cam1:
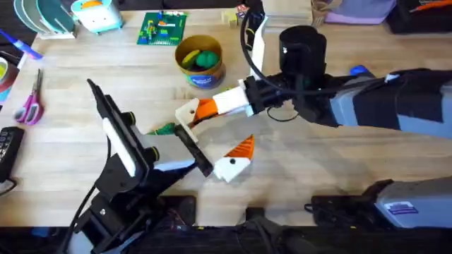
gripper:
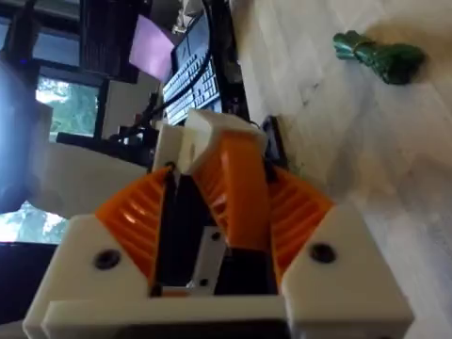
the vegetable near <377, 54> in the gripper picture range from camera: 0.29 m
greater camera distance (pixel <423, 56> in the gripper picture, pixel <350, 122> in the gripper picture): Pixel <350, 122> in the gripper picture
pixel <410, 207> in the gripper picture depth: 0.28 m
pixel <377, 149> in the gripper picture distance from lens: 0.32 m
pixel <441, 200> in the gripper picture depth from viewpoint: 0.25 m
